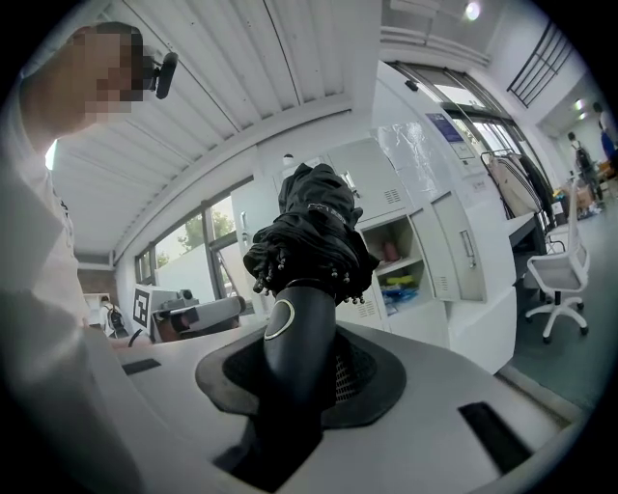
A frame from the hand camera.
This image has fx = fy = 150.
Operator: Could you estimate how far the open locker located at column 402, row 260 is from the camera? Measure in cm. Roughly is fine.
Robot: 70 cm
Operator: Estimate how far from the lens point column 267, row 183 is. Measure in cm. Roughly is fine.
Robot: 76 cm
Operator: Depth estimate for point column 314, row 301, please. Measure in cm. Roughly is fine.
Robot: 9 cm
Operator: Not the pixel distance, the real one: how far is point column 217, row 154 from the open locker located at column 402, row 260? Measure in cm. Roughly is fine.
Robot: 197 cm
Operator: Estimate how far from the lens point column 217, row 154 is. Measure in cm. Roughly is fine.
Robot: 132 cm
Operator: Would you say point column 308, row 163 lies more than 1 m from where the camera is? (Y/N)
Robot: N
